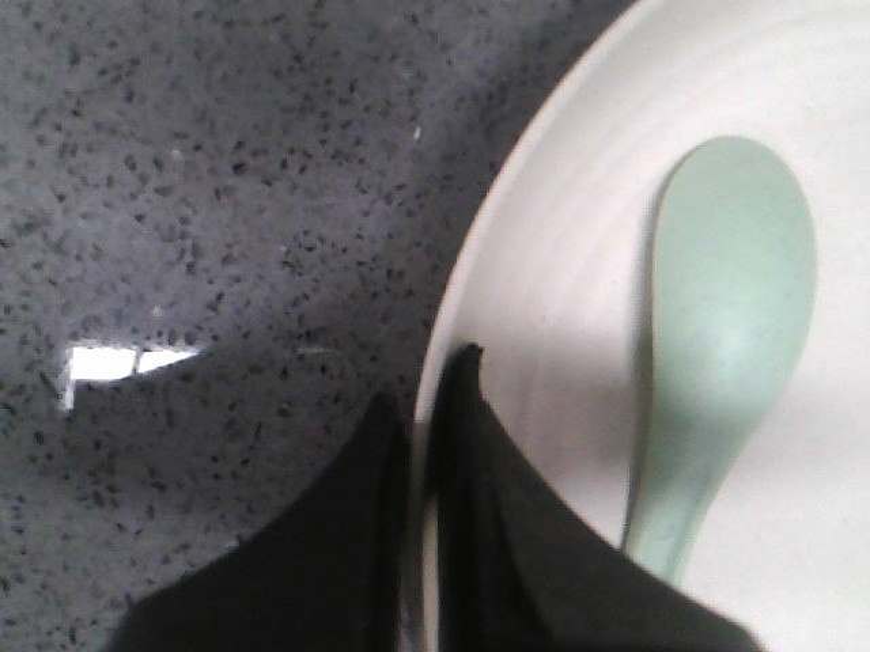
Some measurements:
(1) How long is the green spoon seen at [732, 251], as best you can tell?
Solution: approximately 8.2 cm
